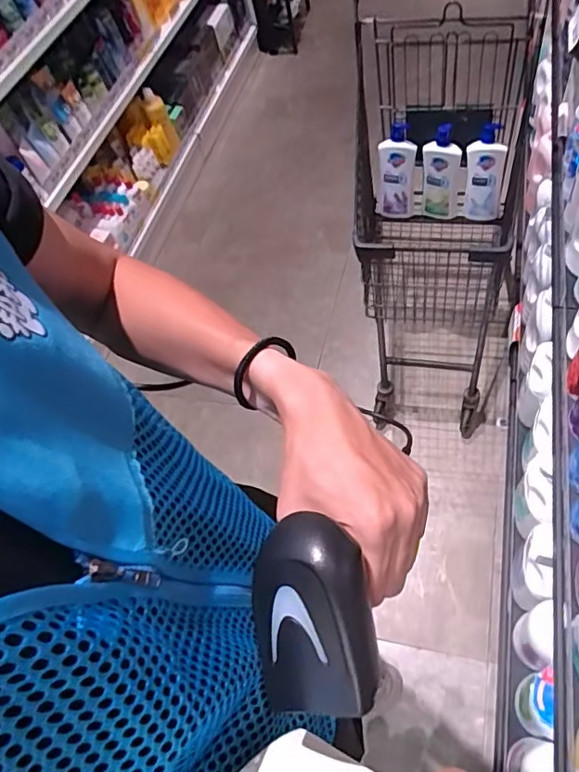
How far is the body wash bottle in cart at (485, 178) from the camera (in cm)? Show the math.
Endpoints: (490, 122), (477, 221)
Actual size ~ 26.6 cm
Size in pixels = sqrt((490 - 477)**2 + (221 - 122)**2) = 100 px
Focal length ~ 530 px
Depth = focal length * actual size / size in pixels = 530 * 26.6 / 100 = 141.0 cm
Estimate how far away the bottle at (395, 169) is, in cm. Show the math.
Endpoints: (398, 119), (393, 218)
Actual size ~ 27.6 cm
Size in pixels = sqrt((398 - 393)**2 + (218 - 119)**2) = 99 px
Depth = focal length * actual size / size in pixels = 530 * 27.6 / 99 = 147.8 cm
